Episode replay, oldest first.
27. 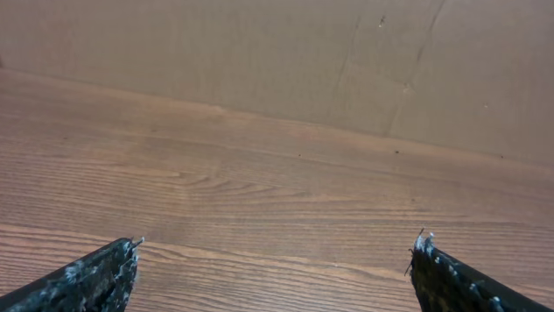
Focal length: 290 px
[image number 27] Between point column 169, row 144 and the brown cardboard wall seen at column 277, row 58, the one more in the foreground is point column 169, row 144.
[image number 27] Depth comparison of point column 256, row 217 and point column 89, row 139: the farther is point column 89, row 139.
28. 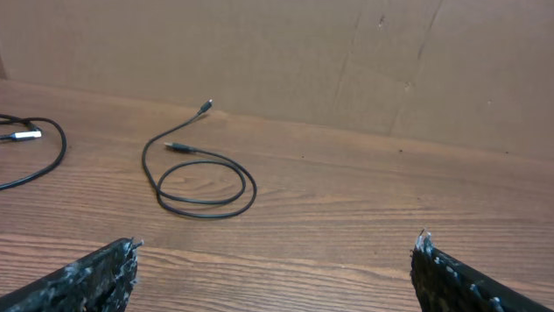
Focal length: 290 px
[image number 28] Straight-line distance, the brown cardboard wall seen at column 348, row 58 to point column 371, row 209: 31.8 centimeters.
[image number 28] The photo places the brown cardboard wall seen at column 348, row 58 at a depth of 56.9 centimeters.
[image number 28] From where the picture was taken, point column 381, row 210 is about 40.3 centimeters away.
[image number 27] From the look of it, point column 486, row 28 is 54.4 centimeters from the camera.
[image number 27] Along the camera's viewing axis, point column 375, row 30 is 54.3 centimeters out.
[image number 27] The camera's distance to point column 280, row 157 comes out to 47.9 centimeters.
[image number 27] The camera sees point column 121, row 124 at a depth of 47.1 centimeters.
